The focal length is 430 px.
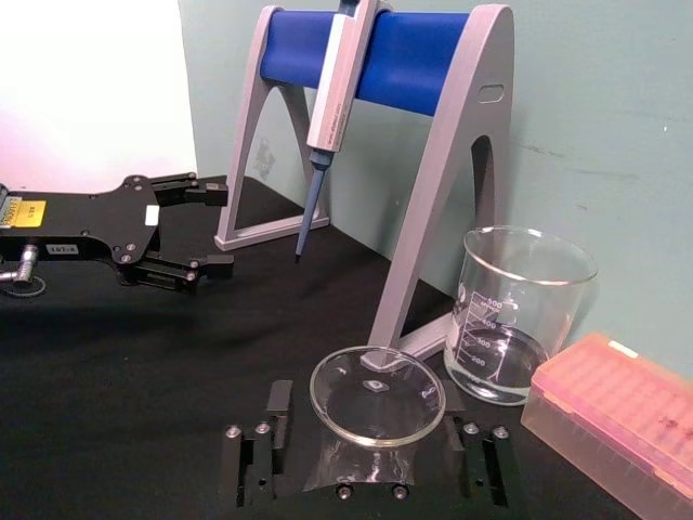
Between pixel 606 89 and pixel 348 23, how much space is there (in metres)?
0.20

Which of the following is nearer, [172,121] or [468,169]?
[468,169]

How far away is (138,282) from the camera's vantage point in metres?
0.29

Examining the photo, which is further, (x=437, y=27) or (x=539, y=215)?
(x=539, y=215)

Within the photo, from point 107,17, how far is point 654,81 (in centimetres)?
92.5

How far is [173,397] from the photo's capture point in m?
0.32

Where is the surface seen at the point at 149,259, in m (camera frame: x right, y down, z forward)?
(-0.131, -0.001, 0.287)

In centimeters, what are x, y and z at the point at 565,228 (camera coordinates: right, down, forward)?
(18.5, -2.7, 35.3)

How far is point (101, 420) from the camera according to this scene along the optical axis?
29.8 centimetres

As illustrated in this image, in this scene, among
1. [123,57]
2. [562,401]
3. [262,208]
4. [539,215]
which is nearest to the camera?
[562,401]

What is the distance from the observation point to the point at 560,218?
0.35 metres

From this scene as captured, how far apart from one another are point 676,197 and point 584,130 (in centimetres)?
7.9

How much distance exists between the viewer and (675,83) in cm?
27.1

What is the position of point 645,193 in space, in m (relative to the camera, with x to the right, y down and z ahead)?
(0.215, -0.048, 0.300)

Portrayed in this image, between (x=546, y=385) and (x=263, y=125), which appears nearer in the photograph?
(x=546, y=385)

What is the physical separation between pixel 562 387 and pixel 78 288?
45.6cm

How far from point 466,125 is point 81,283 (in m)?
0.41

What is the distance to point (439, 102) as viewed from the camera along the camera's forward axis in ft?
0.93

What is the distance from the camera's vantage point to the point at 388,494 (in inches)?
4.02

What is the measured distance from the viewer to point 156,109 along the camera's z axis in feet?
3.08

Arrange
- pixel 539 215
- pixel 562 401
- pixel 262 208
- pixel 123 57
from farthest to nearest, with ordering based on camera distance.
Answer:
1. pixel 123 57
2. pixel 262 208
3. pixel 539 215
4. pixel 562 401

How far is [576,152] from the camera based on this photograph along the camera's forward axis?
331 mm

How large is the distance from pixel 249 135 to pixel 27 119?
0.61 m
